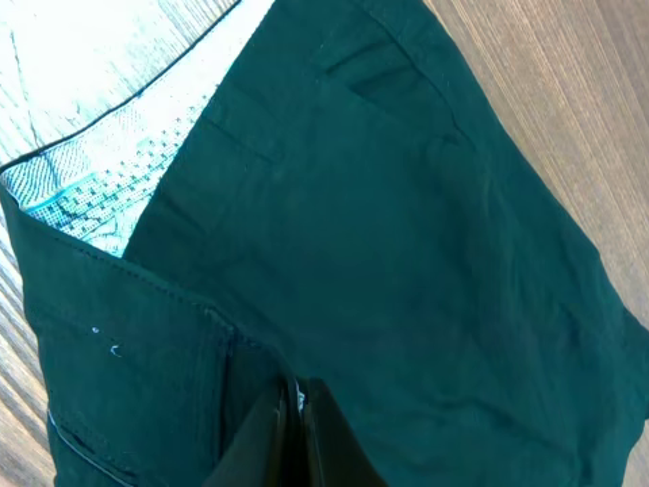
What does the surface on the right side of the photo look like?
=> It is light brown with streaks like wood grain.
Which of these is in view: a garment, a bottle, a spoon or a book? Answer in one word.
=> Garment
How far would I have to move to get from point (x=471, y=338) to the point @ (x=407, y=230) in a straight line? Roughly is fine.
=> Looks like 100 millimetres.
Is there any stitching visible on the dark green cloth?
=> Yes, along its seams.
